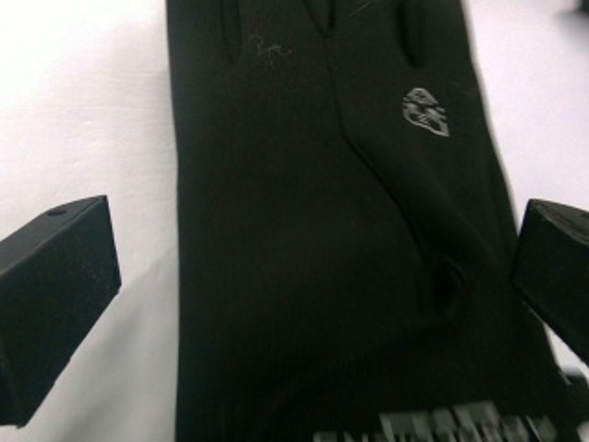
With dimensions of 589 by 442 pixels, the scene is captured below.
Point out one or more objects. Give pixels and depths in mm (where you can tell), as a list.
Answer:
- black glove [332,229]
- small logo [426,111]: 145 mm

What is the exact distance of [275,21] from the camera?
148mm

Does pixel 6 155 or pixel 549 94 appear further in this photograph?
pixel 549 94

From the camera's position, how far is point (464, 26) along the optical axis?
172mm

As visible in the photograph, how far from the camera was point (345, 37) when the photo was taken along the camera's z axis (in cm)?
15.3

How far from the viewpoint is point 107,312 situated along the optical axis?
11.4 centimetres

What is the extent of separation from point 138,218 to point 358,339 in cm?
7.5

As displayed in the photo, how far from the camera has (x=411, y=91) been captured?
0.489 ft

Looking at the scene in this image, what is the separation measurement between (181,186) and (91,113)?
44mm

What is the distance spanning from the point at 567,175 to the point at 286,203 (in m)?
0.119

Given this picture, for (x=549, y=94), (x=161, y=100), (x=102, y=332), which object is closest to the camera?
(x=102, y=332)

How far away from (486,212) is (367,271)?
0.050 meters

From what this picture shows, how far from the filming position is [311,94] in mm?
137

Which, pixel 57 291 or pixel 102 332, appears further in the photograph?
pixel 102 332

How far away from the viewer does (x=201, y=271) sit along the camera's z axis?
0.106m

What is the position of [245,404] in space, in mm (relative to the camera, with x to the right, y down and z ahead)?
(-12, 44, 95)

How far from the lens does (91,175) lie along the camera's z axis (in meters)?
0.126

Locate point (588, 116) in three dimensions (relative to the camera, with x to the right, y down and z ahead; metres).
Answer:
(0.125, -0.044, 0.171)
